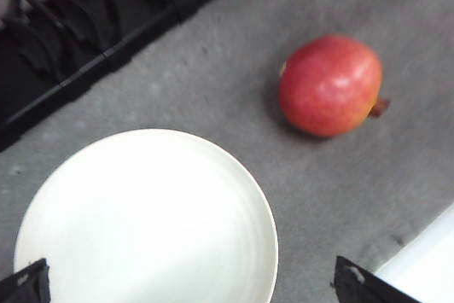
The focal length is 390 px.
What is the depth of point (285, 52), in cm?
39.5
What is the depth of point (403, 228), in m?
0.32
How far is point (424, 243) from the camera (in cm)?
31.8
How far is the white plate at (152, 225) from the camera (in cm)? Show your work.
Actual size ≈ 20.4 cm
Edge pixels: (15, 255), (276, 255)
Apparent size = 276 − 15 = 261 px
Depth = focal length × actual size ÷ apparent size = 390 × 20.4 ÷ 261 = 30.5 cm
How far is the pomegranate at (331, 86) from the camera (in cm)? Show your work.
Actual size ≈ 7.8 cm
Edge pixels: (309, 43), (352, 128)
Apparent size = √((352 − 309)² + (128 − 43)²) = 95 px
Depth = focal length × actual size ÷ apparent size = 390 × 7.8 ÷ 95 = 32.0 cm
